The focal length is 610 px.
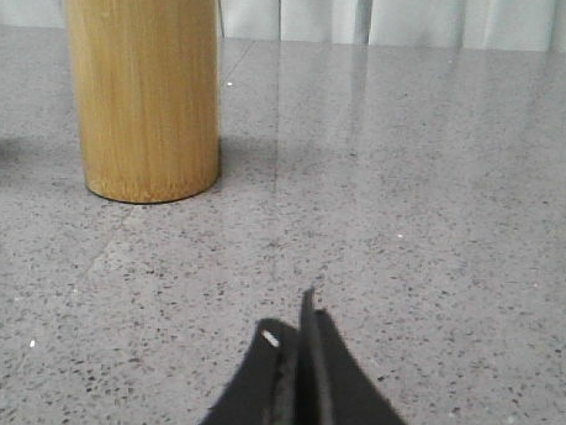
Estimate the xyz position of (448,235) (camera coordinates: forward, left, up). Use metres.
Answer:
(0.323, -0.088, -0.012)

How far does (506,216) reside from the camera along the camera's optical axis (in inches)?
13.55

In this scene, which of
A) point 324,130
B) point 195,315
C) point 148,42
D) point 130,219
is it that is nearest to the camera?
point 195,315

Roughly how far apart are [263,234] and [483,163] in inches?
7.05

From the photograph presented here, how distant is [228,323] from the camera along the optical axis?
253 millimetres

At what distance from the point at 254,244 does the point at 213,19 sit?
0.410ft

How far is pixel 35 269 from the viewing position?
285 mm

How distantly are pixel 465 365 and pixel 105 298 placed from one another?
152 mm

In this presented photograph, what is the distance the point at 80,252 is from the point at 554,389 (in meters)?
0.22

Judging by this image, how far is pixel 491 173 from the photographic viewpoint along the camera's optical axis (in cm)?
39.7

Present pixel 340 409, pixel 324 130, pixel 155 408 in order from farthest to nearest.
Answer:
pixel 324 130, pixel 155 408, pixel 340 409

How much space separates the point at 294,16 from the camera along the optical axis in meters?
0.73

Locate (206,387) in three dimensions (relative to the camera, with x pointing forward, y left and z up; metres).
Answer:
(0.221, 0.028, -0.063)

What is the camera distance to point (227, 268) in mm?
290

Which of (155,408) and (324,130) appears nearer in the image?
(155,408)

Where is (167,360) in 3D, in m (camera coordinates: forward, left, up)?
(0.233, 0.044, -0.056)

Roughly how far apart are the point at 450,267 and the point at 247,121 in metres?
0.23

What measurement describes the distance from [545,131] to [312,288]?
0.29 metres

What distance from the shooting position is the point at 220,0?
0.73m

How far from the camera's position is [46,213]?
1.097 feet

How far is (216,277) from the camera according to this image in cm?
28.4

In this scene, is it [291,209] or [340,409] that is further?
[291,209]

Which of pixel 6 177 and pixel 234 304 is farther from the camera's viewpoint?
pixel 6 177
